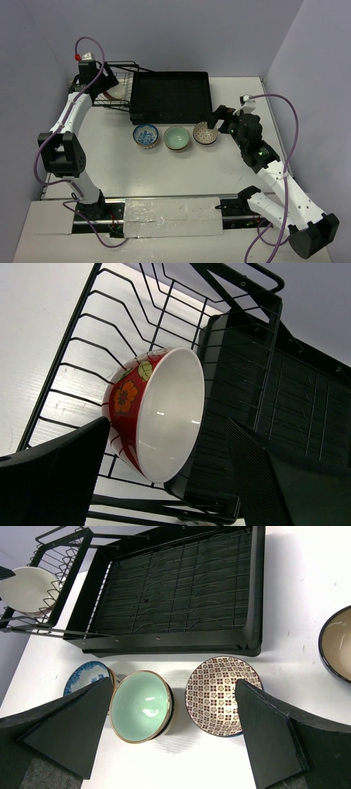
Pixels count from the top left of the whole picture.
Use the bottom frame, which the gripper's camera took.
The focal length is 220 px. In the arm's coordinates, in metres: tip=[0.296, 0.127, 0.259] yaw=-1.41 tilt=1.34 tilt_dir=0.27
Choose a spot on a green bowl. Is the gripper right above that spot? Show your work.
Green bowl: pixel (140, 707)
Where the gripper would land: (244, 726)
Error right in the picture ≈ -0.175 m
Error up in the picture ≈ 0.037 m
Picture right, in the arm's axes = (cos(yaw), sin(yaw)) = (cos(-1.41), sin(-1.41)) = (0.160, -0.987)
Picture up, in the arm's axes = (-sin(yaw), cos(yaw)) = (0.987, 0.160)
Move = error right · picture right + error up · picture up = -0.175 · (0.160, -0.987) + 0.037 · (0.987, 0.160) = (0.009, 0.179) m
Target = tip + move = (0.296, 0.127) + (0.009, 0.179) = (0.305, 0.306) m
Distance to move = √(0.009² + 0.179²) = 0.179 m
Lined up (within 0.02 m)? 0.179 ≥ 0.02, so no
